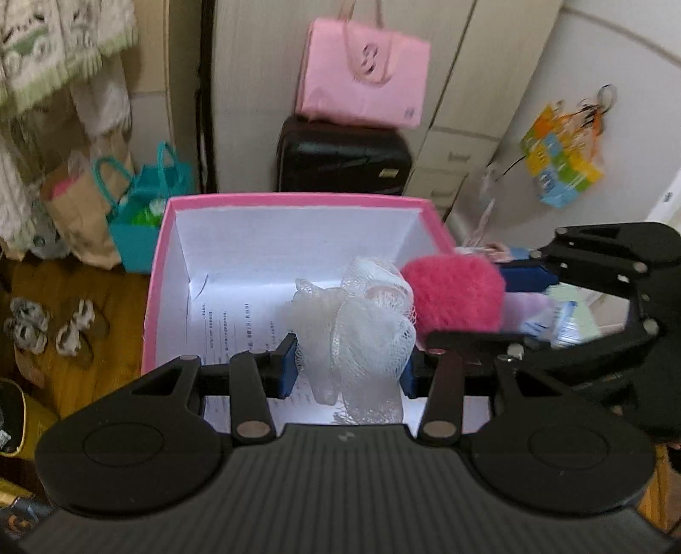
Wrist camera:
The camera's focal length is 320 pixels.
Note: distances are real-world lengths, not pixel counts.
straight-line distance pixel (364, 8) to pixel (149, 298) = 849 mm
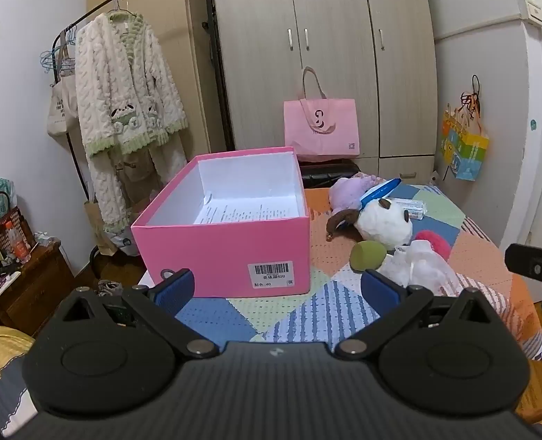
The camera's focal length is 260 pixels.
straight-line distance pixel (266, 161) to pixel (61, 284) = 990 mm
